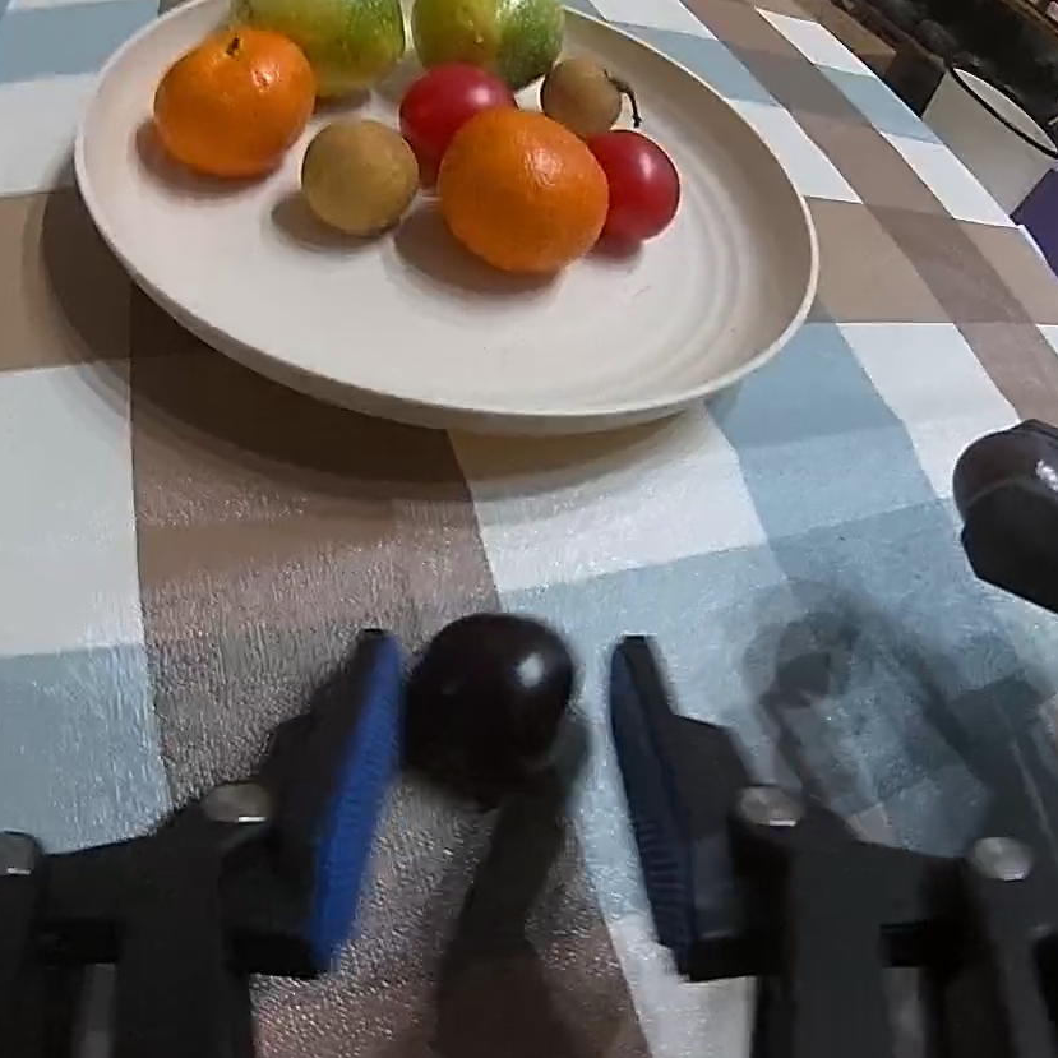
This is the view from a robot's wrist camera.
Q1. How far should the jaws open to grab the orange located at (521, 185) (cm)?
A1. 4.6 cm

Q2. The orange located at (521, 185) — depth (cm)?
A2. 18.8 cm

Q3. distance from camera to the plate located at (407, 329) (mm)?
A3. 194 mm

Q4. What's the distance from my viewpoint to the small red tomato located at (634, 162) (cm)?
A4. 21.6 cm

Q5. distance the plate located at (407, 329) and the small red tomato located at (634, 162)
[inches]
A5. 3.3 in

